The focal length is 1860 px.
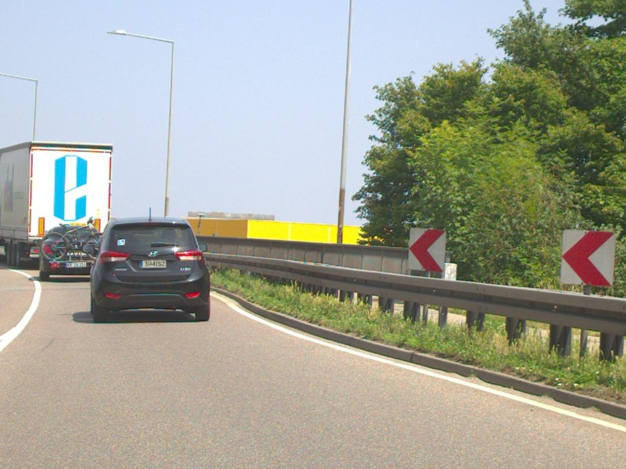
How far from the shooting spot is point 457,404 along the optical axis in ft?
51.1

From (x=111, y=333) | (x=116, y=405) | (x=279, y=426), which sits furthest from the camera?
(x=111, y=333)

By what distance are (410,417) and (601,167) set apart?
96.5 ft

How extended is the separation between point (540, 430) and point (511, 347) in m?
5.05

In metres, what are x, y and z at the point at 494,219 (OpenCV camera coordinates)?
(3.29, -0.26, 33.87)

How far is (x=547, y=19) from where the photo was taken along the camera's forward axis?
148 feet

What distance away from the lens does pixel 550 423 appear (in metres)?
14.2

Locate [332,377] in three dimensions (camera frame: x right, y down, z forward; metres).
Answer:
(0.19, 1.39, 18.18)

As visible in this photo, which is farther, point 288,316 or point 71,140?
point 71,140

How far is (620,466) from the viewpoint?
11.7 meters

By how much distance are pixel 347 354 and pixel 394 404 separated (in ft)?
18.5

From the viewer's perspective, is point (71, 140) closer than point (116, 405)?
No

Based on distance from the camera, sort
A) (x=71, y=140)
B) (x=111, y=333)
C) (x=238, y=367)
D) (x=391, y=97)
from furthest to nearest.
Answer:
(x=71, y=140), (x=391, y=97), (x=111, y=333), (x=238, y=367)

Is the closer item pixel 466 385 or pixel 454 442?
pixel 454 442

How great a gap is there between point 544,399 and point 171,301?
1170cm

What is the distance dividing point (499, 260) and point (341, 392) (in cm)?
1637

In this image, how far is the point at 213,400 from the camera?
52.0 ft

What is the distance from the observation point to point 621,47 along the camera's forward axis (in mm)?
43957

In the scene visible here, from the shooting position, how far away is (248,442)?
502 inches

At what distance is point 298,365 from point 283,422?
5.87 meters

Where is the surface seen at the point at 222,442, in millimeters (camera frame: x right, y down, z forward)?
(-620, 1421, 12737)

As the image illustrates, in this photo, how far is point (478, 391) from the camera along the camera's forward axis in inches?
662

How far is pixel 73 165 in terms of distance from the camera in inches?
2248
